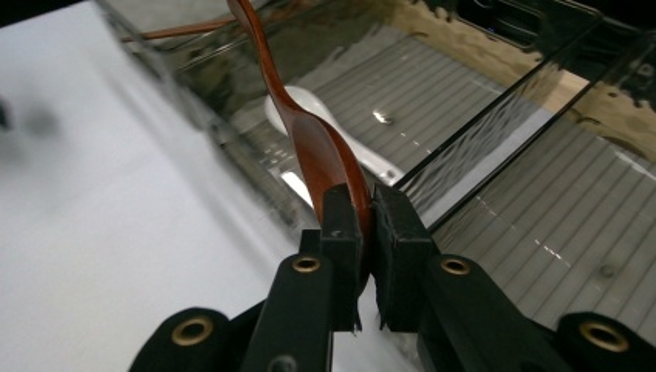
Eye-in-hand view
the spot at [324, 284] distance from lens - 0.063 meters
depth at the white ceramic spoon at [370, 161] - 0.242 meters
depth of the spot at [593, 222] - 0.223 meters
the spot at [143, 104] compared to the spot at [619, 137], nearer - the spot at [619, 137]
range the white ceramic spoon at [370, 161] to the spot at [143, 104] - 0.218 meters
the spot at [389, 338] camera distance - 0.186 meters
